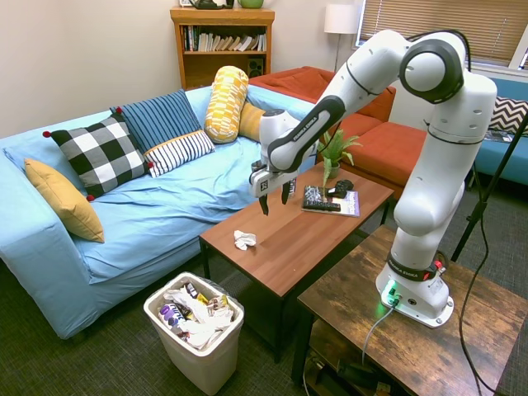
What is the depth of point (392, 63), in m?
0.685
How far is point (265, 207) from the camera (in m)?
1.095
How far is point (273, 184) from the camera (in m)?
1.057
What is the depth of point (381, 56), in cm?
68.0
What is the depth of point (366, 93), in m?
0.743
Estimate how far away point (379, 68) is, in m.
0.693
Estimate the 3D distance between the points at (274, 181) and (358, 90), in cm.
41.0
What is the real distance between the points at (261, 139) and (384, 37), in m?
0.417
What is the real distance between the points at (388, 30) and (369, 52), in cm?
5.6
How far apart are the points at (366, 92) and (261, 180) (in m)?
0.402
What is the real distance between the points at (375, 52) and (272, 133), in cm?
35.1
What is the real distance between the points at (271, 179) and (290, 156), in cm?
20.8
